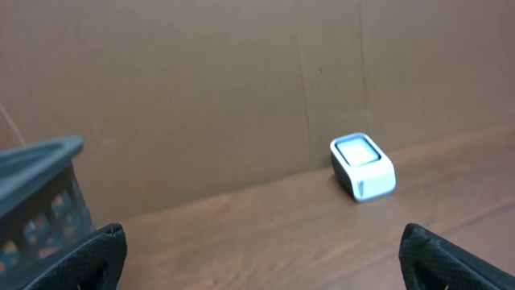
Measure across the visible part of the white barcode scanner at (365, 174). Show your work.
True span ≈ 14.2 cm
Opposite edges: (352, 134), (373, 197)
Span in pixels = √((373 − 352)² + (197 − 134)²) = 66 px
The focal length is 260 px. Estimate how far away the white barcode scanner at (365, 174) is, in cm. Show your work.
Depth = focal length × true span ÷ span in pixels = 260 × 14.2 ÷ 66 = 55.9 cm
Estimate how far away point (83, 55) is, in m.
0.530
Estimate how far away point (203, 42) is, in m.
0.542
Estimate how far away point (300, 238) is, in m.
0.460
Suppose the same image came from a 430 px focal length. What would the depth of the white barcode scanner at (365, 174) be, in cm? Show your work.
Depth = focal length × true span ÷ span in pixels = 430 × 14.2 ÷ 66 = 92.5 cm
